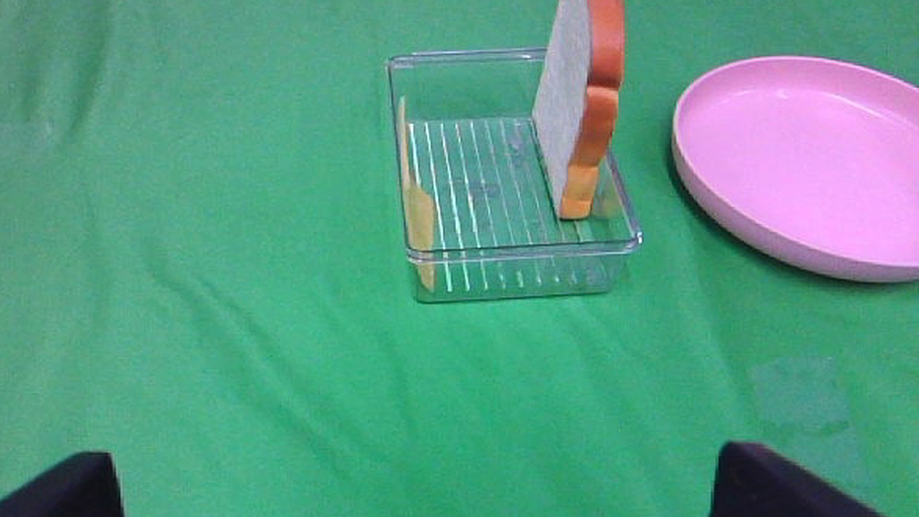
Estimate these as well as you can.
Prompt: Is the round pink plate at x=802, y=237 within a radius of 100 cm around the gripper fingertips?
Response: Yes

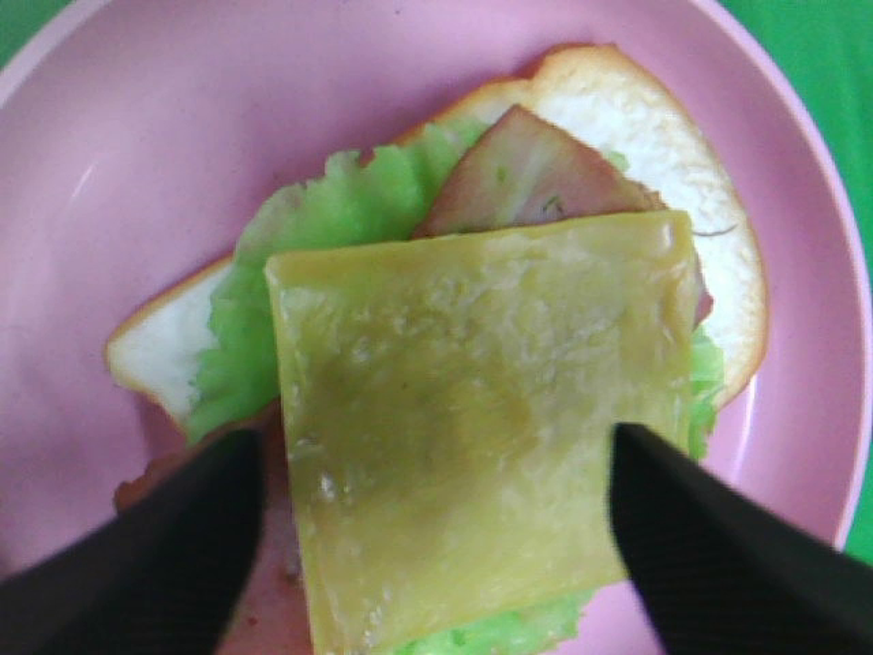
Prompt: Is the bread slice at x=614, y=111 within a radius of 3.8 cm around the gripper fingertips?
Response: No

